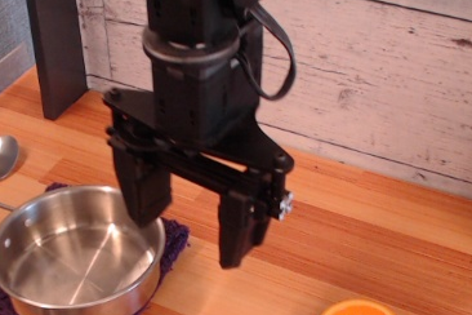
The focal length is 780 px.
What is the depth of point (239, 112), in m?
0.35
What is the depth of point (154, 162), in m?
0.38
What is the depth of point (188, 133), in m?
0.34
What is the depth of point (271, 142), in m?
0.34
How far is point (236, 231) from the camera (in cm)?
35.4
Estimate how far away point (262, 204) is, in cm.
34.7
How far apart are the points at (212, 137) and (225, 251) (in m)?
0.06
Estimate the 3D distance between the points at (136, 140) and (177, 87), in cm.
5.3
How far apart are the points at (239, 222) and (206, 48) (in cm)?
7.9
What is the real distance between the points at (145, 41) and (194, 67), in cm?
2.4
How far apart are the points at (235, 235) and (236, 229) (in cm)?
0.4
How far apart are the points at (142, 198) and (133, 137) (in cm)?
3.4
